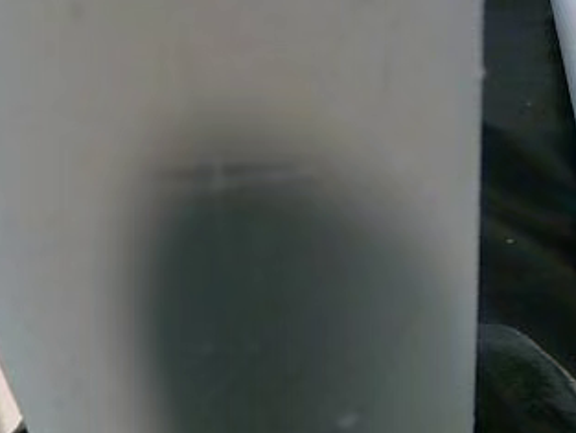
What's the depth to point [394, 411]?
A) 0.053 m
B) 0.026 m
A
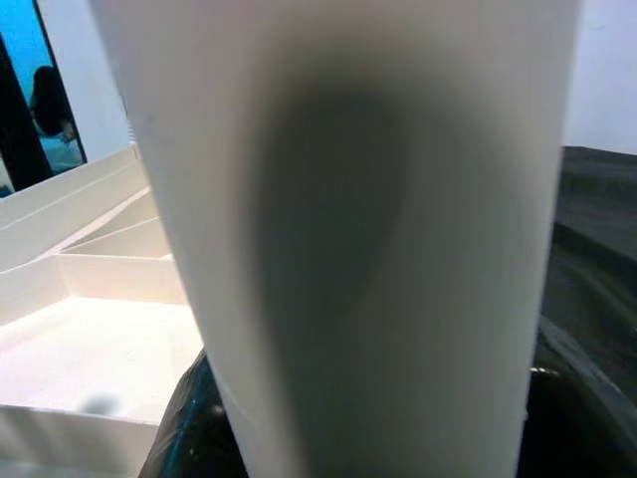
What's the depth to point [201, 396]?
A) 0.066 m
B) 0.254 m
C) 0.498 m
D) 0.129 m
A
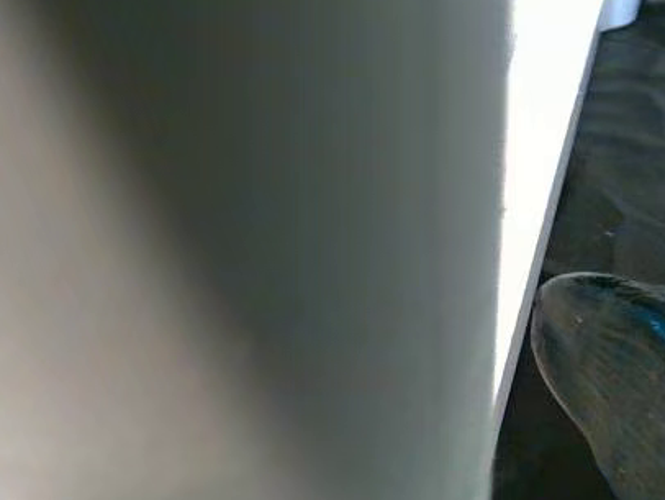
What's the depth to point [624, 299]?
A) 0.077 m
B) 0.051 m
A
